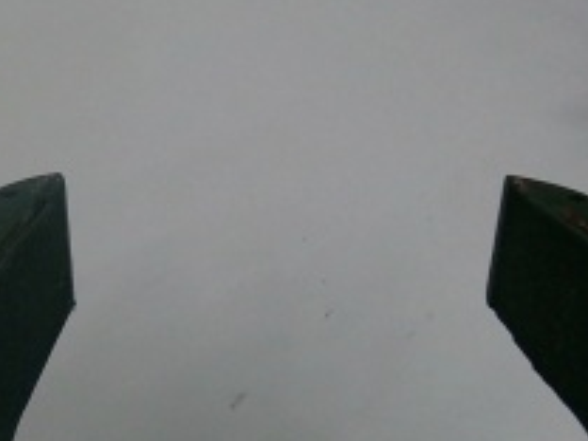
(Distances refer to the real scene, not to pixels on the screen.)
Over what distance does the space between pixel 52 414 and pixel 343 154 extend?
125 millimetres

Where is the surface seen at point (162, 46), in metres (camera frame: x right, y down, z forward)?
(-0.052, -0.068, 0.234)

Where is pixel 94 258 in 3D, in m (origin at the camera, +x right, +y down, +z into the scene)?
(-0.057, 0.011, 0.172)

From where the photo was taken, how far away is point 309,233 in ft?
0.633

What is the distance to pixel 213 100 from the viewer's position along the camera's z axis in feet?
0.724

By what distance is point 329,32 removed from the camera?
10.22 inches

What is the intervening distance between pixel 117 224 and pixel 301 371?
0.068 m

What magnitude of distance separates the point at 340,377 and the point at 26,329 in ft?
0.336

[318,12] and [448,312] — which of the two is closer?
[448,312]

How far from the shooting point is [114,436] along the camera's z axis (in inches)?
5.72

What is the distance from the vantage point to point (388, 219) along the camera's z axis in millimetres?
202

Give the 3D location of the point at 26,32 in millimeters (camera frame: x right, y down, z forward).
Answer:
(-104, -73, 225)

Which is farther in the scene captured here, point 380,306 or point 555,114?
point 555,114

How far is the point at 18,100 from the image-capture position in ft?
0.664

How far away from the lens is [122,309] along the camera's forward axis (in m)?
0.165

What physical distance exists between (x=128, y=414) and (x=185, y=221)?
0.197 feet

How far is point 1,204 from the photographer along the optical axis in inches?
3.32

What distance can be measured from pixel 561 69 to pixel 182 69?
16.2 cm

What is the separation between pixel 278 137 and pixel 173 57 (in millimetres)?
55

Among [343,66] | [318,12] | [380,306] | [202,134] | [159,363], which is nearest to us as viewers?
[159,363]

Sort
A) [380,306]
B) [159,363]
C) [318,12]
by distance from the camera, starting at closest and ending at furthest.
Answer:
[159,363]
[380,306]
[318,12]

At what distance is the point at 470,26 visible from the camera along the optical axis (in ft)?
0.924

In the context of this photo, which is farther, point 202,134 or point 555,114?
point 555,114
